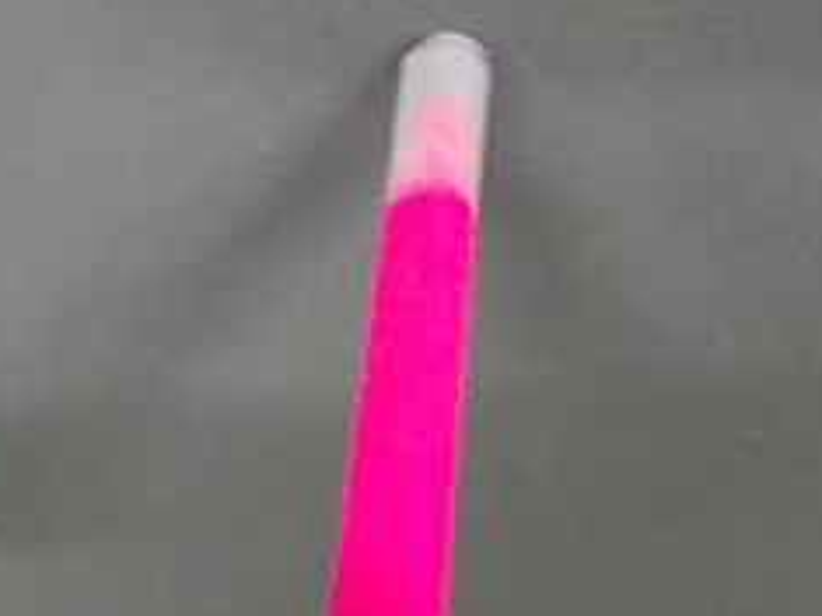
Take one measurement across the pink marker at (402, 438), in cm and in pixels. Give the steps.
Physical span ≈ 1.4 cm
Edges: (353, 434), (461, 444)
Apparent span = sqrt((461 - 353)^2 + (444 - 434)^2) = 108 px
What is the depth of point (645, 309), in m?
0.28
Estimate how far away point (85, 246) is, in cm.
25.3
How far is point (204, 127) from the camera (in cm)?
24.6
